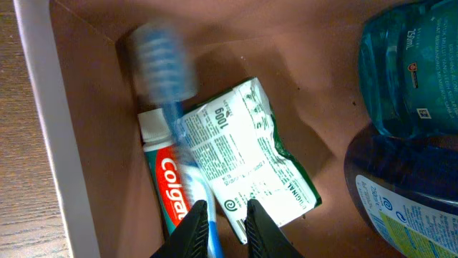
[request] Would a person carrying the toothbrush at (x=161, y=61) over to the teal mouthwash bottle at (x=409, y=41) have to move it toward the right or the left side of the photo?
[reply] right
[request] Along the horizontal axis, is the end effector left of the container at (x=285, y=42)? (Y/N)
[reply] Y
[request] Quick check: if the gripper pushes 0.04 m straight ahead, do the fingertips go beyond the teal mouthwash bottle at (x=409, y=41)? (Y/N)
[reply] N
